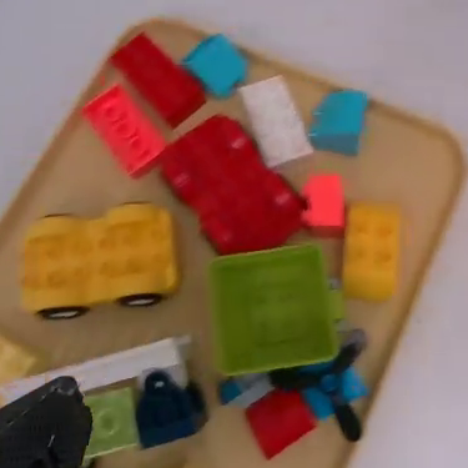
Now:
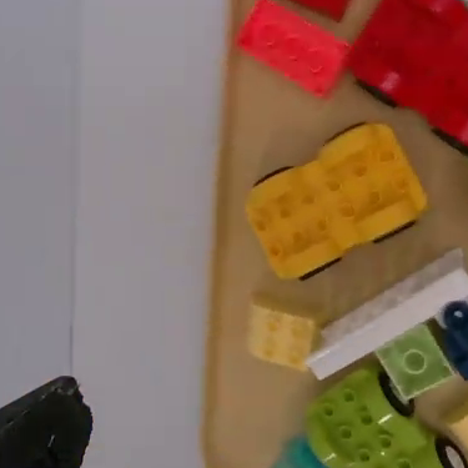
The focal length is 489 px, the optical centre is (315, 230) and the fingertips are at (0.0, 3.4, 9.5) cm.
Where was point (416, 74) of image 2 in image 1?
[206, 185]
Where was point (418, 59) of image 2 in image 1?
[211, 175]
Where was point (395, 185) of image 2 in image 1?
[153, 259]
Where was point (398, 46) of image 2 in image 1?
[200, 160]
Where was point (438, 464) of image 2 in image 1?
out of view
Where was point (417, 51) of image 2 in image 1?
[212, 169]
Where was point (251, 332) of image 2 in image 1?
out of view
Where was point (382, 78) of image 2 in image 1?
[176, 175]
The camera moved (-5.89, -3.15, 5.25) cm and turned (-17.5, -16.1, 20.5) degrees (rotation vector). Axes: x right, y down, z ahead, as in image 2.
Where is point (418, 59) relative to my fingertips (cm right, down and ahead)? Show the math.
Same point in image 1: (211, 175)
Lens distortion: small
With the camera's turn undone = (211, 175) rotated by (17.5, 16.1, -20.5) degrees = (305, 38)
Shift in x = 305 − 418 = -113 px
Pixels from centre = 305 − 315 = -10 px
Depth = (focal length × move right − pixels from centre × move ahead) ÷ shift = (489 × (-5.89) − (-10) × 5.25) ÷ (-113) = (-2880.21 − (-52.5)) ÷ (-113) = -2827.71 ÷ (-113) = 25.0 cm
Right of the camera = (x − centre x) × depth ÷ focal length = (418 − 315) × 25.0 ÷ 489 = 5.3 cm
Down from the camera = (y − centre y) × depth ÷ focal length = (59 − 230) × 25.0 ÷ 489 = -8.7 cm
From the fingertips = (right, down, depth) − fingertips = (5.3, -8.7, 25.0) − (0.0, 3.4, 9.5) = (5.3, -12.1, 15.5) cm
Is that point where the fingertips would close? no
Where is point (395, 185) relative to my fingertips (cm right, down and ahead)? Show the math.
Same point in image 1: (153, 259)
Lens distortion: small
With the camera's turn undone = (153, 259) rotated by (17.5, 16.1, -20.5) degrees = (286, 141)
Shift in x = 286 − 395 = -109 px
Pixels from centre = 286 − 315 = -29 px
Depth = (focal length × move right − pixels from centre × move ahead) ÷ shift = (489 × (-5.89) − (-29) × 5.25) ÷ (-109) = (-2880.21 − (-152.25)) ÷ (-109) = -2727.96 ÷ (-109) = 25.0 cm
Right of the camera = (x − centre x) × depth ÷ focal length = (395 − 315) × 25.0 ÷ 489 = 4.1 cm
Down from the camera = (y − centre y) × depth ÷ focal length = (185 − 230) × 25.0 ÷ 489 = -2.3 cm
From the fingertips = (right, down, depth) − fingertips = (4.1, -2.3, 25.0) − (0.0, 3.4, 9.5) = (4.1, -5.7, 15.5) cm
Is that point where the fingertips would close? no
